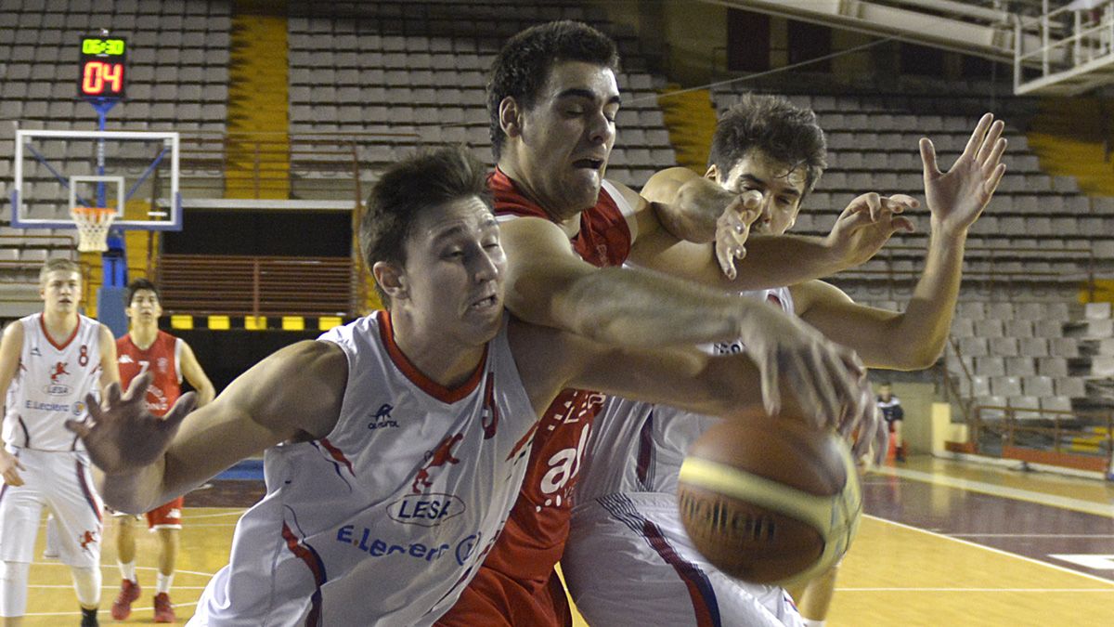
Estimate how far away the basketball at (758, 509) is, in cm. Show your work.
Edges: (677, 499), (862, 499)
Physical size ≈ 32.5 cm
Size in pixels = 862 - 677 = 185 px
Focal length ≈ 1200 px
Depth = focal length · physical size / size in pixels = 1200 · 32.5 / 185 = 210.8 cm
